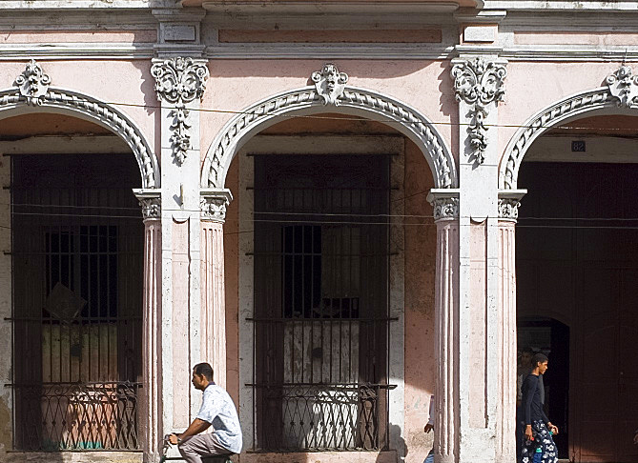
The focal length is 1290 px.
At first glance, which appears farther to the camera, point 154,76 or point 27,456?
point 27,456

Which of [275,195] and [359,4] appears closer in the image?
[359,4]

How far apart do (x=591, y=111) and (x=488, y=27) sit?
135 centimetres

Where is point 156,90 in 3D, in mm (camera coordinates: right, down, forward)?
(-1589, -1378, 12615)

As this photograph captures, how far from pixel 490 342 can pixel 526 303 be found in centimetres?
264

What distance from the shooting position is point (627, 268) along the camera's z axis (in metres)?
15.0

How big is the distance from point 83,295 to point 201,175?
124 inches

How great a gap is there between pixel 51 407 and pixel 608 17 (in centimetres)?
766

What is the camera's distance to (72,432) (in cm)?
1501

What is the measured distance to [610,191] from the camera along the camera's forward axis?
1499 centimetres

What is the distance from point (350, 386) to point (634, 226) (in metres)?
3.80

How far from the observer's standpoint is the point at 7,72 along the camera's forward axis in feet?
41.8

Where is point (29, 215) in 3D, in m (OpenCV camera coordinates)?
(-3.39, -0.18, 15.05)

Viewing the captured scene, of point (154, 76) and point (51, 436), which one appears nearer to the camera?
point (154, 76)

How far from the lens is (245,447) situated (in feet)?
48.6

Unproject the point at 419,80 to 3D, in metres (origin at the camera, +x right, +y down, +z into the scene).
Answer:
(0.99, -1.50, 12.74)

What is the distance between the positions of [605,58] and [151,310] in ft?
16.8

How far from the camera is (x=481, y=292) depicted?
12.6m

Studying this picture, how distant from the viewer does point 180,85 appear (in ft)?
41.3

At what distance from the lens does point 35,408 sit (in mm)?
14984

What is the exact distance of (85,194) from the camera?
1505cm
